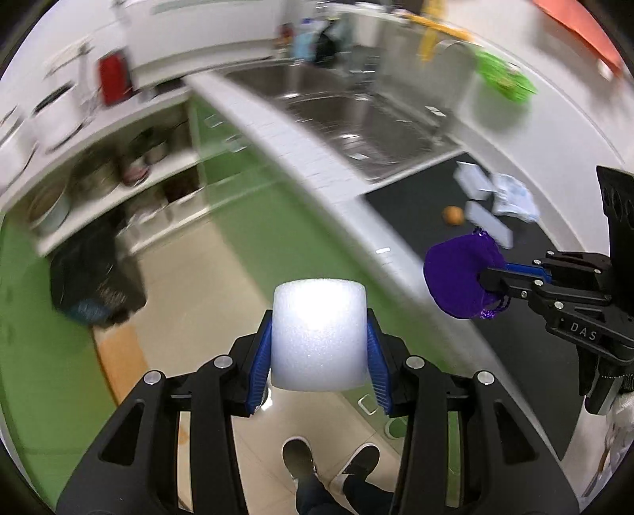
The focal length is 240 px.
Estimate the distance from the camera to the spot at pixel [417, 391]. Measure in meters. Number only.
0.062
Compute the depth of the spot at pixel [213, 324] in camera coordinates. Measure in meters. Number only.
0.997
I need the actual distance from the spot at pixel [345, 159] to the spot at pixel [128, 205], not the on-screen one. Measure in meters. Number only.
1.156
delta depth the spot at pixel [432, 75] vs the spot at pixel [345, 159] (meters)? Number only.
0.127
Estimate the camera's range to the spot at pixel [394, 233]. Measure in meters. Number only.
0.318
